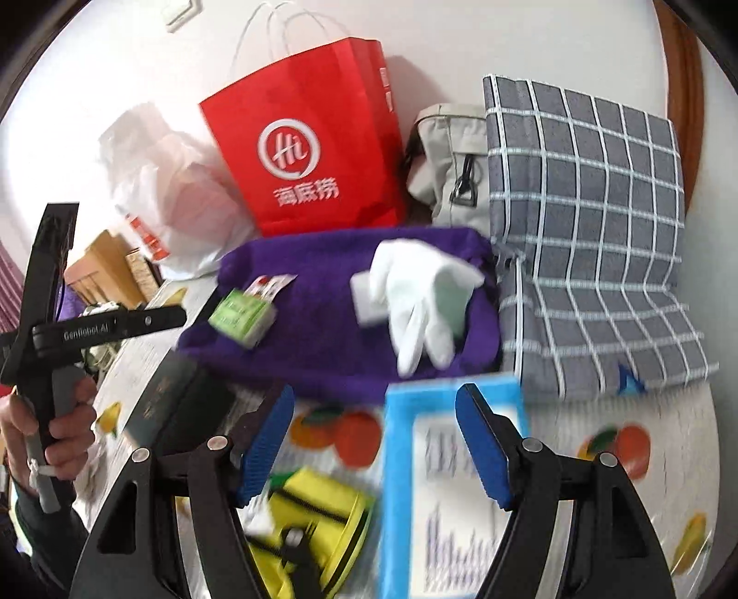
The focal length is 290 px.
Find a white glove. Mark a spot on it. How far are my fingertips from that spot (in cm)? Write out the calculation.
Where the fingertips would meet: pixel (377, 391), depth ≈ 12.9 cm
White glove: pixel (415, 295), depth ≈ 22.3 cm
Forward = object depth - fingertip depth = 22.3 - 12.9 = 9.4 cm
Right of the fingertips ≈ 3.1 cm
Down from the fingertips ≈ -5.1 cm
Total distance = sqrt(forward^2 + right^2 + down^2) = sqrt(9.4^2 + 3.1^2 + (-5.1)^2) = 11.1 cm
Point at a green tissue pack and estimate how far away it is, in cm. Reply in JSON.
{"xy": [242, 318], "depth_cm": 29.1}
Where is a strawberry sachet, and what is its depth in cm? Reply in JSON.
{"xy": [272, 285], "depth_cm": 35.2}
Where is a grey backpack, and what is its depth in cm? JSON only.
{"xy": [447, 170], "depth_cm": 30.2}
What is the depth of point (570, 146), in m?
0.188
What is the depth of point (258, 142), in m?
0.294
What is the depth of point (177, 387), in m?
0.212
